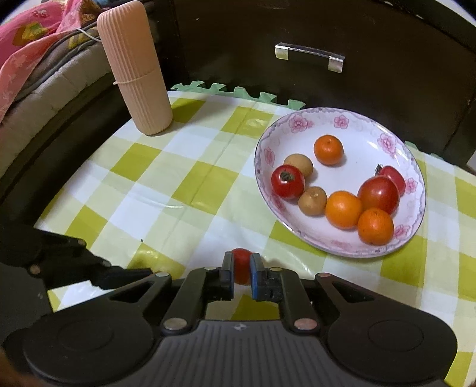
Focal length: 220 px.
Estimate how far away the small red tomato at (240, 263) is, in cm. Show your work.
Actual size ~ 2.4 cm
Edge pixels: (239, 284), (242, 248)
Apparent size = sqrt((242 - 239)**2 + (284 - 248)**2) = 36 px
Depth = focal length * actual size / apparent size = 220 * 2.4 / 36 = 14.7 cm
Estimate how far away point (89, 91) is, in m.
0.259
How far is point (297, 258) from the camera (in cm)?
18.7
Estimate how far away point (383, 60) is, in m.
0.181
